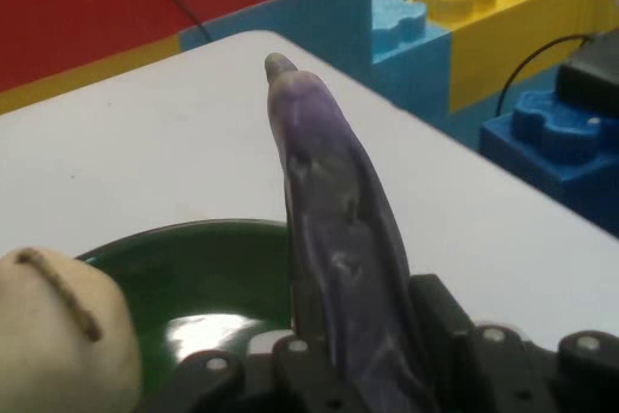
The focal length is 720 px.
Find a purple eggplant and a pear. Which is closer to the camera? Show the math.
Purple eggplant: at (351, 305), depth ~ 17.2 cm
Pear: at (50, 374), depth ~ 25.9 cm
Comparison: 17.2 < 25.9
Answer: purple eggplant
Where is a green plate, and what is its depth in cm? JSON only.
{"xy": [205, 286], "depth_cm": 36.3}
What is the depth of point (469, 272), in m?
0.37
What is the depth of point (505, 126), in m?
0.91
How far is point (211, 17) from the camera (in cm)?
89.2
